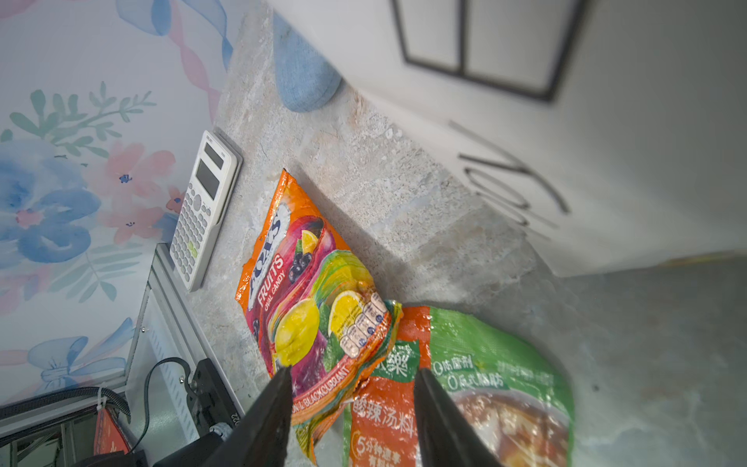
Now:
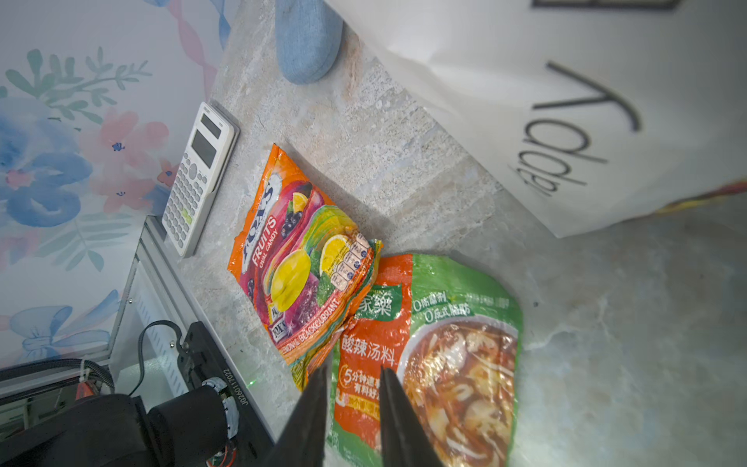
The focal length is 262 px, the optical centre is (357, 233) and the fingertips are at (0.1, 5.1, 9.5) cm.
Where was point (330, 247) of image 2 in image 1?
[340, 305]
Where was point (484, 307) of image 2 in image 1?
[521, 381]
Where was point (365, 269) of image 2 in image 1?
[381, 337]
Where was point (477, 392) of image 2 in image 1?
out of view
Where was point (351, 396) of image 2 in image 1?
out of view
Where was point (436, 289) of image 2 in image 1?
[460, 352]
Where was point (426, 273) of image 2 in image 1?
[447, 331]
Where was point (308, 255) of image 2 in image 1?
[317, 308]
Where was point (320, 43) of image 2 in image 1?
[321, 69]
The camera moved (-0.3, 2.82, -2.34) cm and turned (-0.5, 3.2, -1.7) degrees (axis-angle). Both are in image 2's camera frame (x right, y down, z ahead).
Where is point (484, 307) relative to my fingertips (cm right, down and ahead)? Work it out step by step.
In image 1: (521, 381)
Lens distortion: small
With the camera's turn undone = (521, 381) rotated by (0.5, -3.2, 1.7) degrees = (496, 378)
Disparity in y = 378 - 307 = 71 px
Pixels from centre = 378 - 233 = 145 px
Depth = (focal length × move down - pixels from centre × move ahead) / disparity = (262 × 2.82 - 145 × (-2.34)) / 71 = (738.84 - (-339.3)) / 71 = 1078.14 / 71 = 15.2 cm
Right of the camera ≈ 7.4 cm
Down from the camera ≈ 4.0 cm
Offset = (right, down, depth) - fingertips = (7.4, 4.0, 15.2) - (0.1, 5.1, 9.5) = (7.3, -1.1, 5.7) cm
Between the fingers? no
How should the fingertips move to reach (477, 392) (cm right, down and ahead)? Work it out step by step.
In image 1: out of view, so can't triangulate
Estimated depth ≈ 14.6 cm
Right of the camera ≈ 6.7 cm
Down from the camera ≈ 8.3 cm
Offset = (right, down, depth) - fingertips = (6.7, 8.3, 14.6) - (0.1, 5.1, 9.5) = (6.6, 3.2, 5.1) cm
Between the fingers? no
